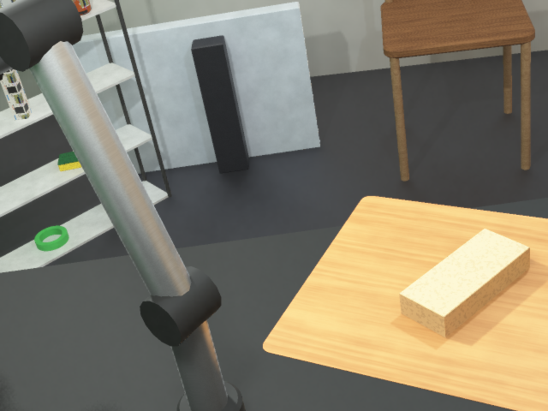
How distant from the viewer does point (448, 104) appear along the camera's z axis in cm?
312.4

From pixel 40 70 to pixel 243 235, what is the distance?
1.928 meters

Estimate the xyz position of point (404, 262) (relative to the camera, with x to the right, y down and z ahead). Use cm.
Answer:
(16.9, 7.4, 109.6)

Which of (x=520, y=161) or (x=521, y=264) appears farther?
(x=520, y=161)

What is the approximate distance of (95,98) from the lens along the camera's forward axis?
2.448ft

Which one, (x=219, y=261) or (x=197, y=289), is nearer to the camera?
(x=197, y=289)

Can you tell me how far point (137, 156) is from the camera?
2.946 meters

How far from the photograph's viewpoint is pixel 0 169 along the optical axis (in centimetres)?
327.5

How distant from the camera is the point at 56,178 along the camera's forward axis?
8.669ft

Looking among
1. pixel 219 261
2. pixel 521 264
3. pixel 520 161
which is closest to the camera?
pixel 521 264

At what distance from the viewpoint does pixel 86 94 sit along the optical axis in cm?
73.7

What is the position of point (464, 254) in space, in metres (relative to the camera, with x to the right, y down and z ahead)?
(0.233, 0.060, 1.037)

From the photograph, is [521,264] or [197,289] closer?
[197,289]

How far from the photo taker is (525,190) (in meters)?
2.591

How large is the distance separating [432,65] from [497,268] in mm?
2525

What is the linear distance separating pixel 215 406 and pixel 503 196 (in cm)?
188.3

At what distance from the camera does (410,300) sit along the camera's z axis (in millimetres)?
986

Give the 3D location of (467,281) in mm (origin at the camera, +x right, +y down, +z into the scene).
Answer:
(228, 89, 995)

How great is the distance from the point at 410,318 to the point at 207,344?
11.03 inches

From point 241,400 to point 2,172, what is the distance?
101.48 inches

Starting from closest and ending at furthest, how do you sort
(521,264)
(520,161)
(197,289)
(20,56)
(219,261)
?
(20,56) → (197,289) → (521,264) → (219,261) → (520,161)

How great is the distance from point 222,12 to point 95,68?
2.447ft

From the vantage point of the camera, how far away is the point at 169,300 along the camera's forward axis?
796 mm
